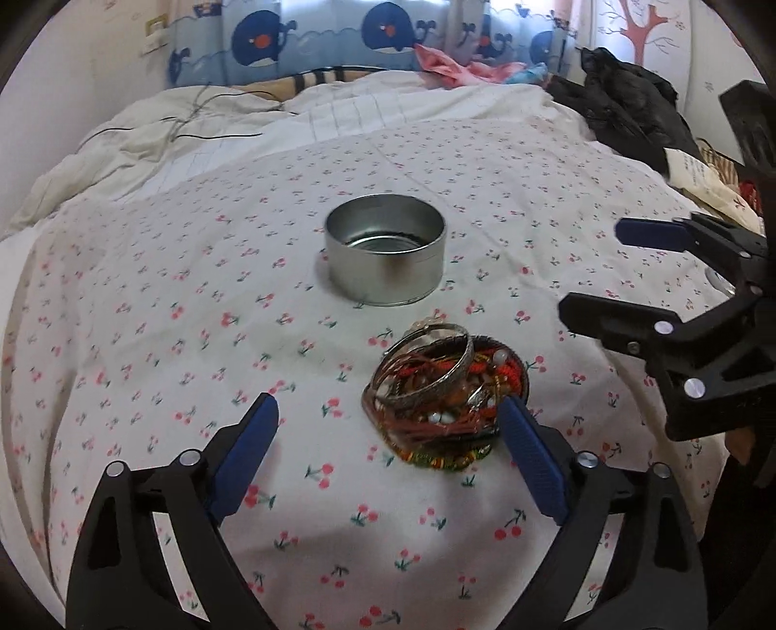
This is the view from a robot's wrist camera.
Q1. I'm curious how wide the round metal tin is. (in cm)
A1. Approx. 8.9 cm

Q2. I want to know how far the round metal tin is from the camera. (in cm)
A2. Approx. 19.8 cm

